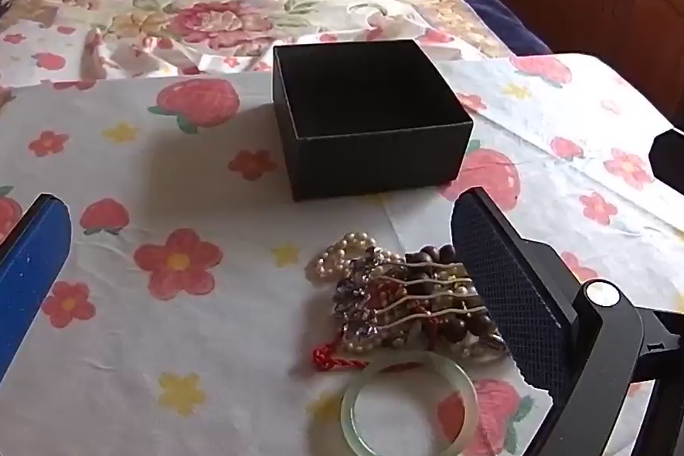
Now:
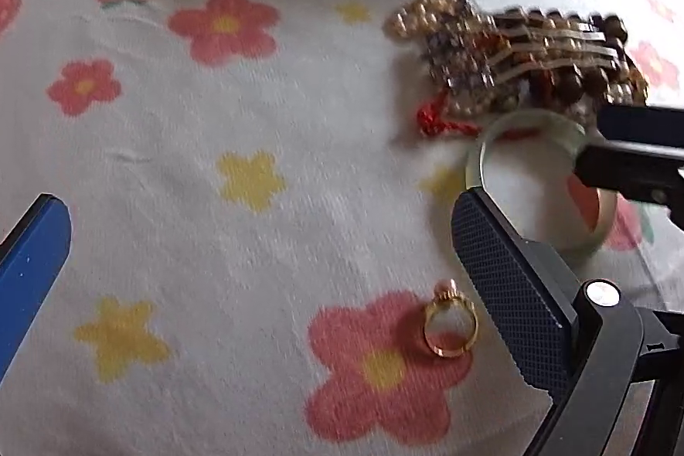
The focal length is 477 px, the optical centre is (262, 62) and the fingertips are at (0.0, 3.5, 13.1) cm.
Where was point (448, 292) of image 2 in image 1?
out of view
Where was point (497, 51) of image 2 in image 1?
[395, 297]
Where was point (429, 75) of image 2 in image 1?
[334, 315]
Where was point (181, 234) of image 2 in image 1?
[129, 425]
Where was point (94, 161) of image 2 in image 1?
[72, 365]
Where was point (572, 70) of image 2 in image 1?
[456, 316]
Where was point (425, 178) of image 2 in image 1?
[312, 402]
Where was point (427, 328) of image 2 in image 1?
out of view
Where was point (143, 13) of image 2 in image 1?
[116, 243]
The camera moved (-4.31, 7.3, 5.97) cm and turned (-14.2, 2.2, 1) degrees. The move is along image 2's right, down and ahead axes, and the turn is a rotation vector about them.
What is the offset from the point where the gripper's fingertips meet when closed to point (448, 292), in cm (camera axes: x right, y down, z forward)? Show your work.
In image 1: out of view, so can't triangulate
Depth: about 13.8 cm
Right of the camera: about 6.3 cm
Down from the camera: about 7.8 cm
From the fingertips = (right, down, depth) - fingertips = (6.3, 7.8, 13.8) - (0.0, 3.5, 13.1) = (6.3, 4.3, 0.7) cm
Between the fingers? no
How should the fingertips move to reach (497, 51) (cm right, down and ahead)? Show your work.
In image 1: (395, 297)
Lens distortion: large, but it mostly cancels out here
Corrected for the turn = (395, 297) rotated by (14.2, -2.2, -1) degrees = (368, 160)
Shift in x = 368 - 497 = -129 px
Pixels from centre = 368 - 262 = 106 px
Depth = (focal length * move right - pixels from centre * move ahead) / shift = (477 * (-4.31) - 106 * 5.97) / (-129) = (-2055.87 - 632.82) / (-129) = -2688.69 / (-129) = 20.8 cm
Right of the camera: about 11.2 cm
Down from the camera: about -0.5 cm
From the fingertips = (right, down, depth) - fingertips = (11.2, -0.5, 20.8) - (0.0, 3.5, 13.1) = (11.2, -4.0, 7.7) cm
Between the fingers? no
